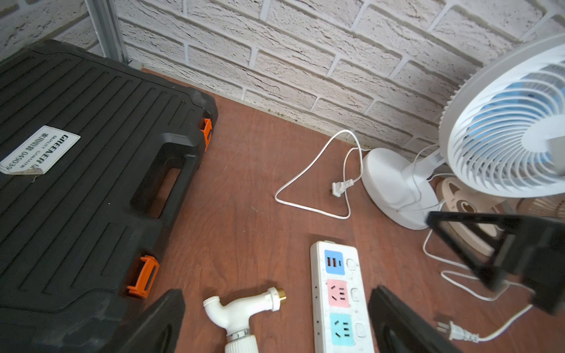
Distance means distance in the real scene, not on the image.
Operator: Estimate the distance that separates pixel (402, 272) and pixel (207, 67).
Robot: approx 59cm
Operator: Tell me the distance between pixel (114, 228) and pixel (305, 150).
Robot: About 36cm, straight-line.
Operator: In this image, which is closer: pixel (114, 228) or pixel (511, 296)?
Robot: Pixel (114, 228) is closer to the camera.
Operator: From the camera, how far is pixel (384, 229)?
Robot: Roughly 41cm.
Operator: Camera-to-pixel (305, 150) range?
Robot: About 46cm.
